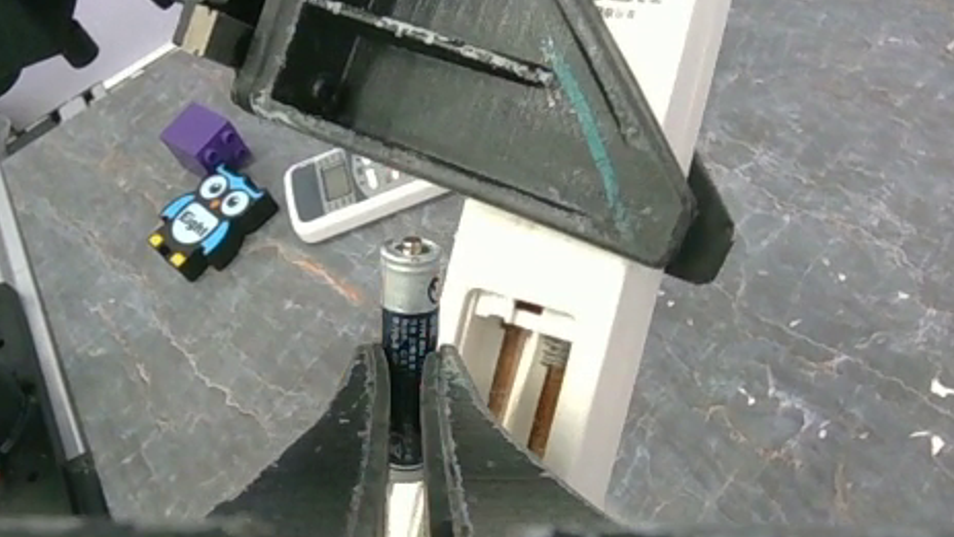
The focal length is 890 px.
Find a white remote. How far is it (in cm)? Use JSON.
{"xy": [348, 188], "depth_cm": 50.7}
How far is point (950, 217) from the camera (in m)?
0.41
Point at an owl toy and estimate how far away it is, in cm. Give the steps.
Location: (227, 206)
Edge pixels: (169, 263), (250, 182)
Apparent size = √((250 - 169)² + (263 - 182)²) = 115 px
Physical size ≈ 6.7 cm
Depth = focal length × physical size / apparent size = 890 × 6.7 / 115 = 51.9 cm
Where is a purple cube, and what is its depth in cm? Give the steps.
Location: (202, 140)
Edge pixels: (178, 115), (230, 168)
Apparent size = √((230 - 178)² + (168 - 115)²) = 74 px
Physical size ≈ 4.8 cm
Depth = focal length × physical size / apparent size = 890 × 4.8 / 74 = 57.7 cm
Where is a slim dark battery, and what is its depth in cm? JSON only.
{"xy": [408, 254], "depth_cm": 14.0}
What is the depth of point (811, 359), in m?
0.39
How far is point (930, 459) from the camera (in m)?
0.35
